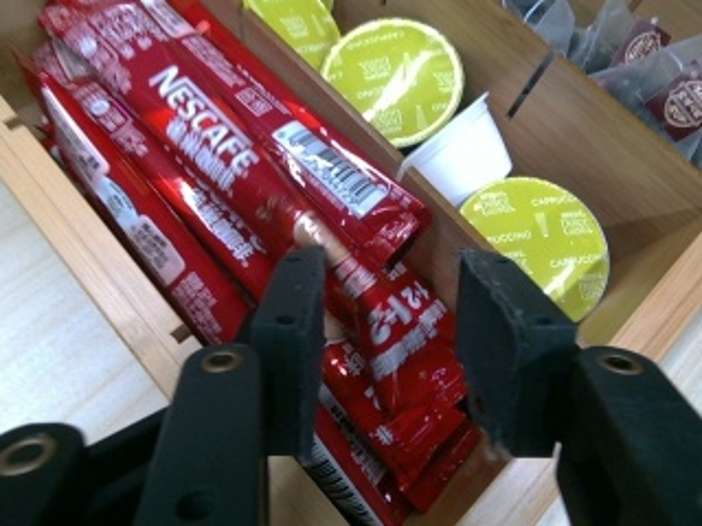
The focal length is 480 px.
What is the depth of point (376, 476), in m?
0.118
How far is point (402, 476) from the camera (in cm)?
11.8
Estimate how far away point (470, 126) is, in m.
0.161
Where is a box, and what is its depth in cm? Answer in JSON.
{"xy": [681, 220], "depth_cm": 15.2}
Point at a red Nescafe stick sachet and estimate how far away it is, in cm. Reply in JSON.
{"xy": [209, 301], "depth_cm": 11.4}
